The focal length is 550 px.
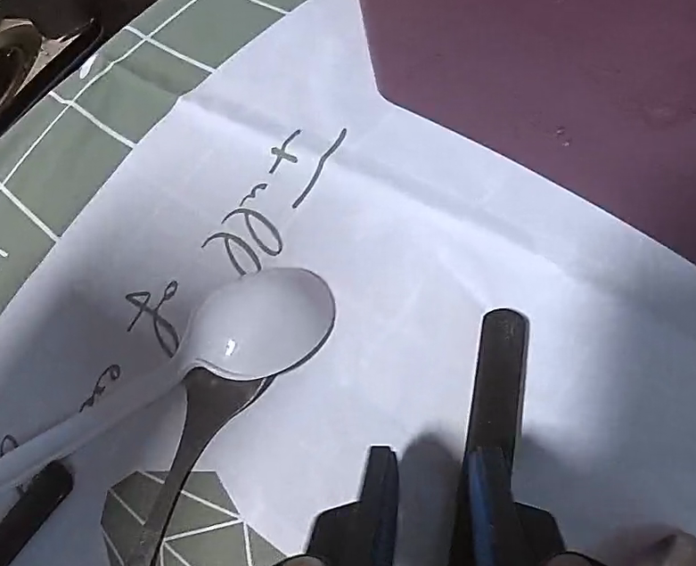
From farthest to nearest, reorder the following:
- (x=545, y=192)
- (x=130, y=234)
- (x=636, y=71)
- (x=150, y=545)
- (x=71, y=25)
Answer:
(x=71, y=25) → (x=130, y=234) → (x=545, y=192) → (x=150, y=545) → (x=636, y=71)

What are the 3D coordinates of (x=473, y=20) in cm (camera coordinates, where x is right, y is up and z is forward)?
(3.2, 7.4, 13.8)

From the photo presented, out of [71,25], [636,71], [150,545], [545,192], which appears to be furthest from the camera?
[71,25]

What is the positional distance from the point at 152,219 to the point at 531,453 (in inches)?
5.83

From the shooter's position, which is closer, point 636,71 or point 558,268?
point 636,71

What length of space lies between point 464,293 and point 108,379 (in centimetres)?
11.4

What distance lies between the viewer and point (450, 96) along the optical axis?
172 mm

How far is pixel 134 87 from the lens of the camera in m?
0.224

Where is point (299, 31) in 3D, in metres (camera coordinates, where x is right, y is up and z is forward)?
(-0.025, 0.114, 0.231)

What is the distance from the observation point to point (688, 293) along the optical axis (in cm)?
14.0

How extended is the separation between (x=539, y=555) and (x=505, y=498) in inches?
0.65

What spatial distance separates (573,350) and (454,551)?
62 millimetres

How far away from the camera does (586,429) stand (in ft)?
0.420

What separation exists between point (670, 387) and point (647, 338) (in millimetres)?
16

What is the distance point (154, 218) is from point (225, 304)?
0.166ft

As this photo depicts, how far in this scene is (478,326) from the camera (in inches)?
5.82

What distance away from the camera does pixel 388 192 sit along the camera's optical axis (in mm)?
176

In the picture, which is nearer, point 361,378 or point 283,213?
point 361,378

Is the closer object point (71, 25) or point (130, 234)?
point (130, 234)

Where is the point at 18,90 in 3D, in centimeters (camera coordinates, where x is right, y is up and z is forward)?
(-18.6, 10.7, 25.1)

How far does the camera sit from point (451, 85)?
16.7cm

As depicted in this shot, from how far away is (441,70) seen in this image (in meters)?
0.165

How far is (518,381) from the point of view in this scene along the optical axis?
13.7cm
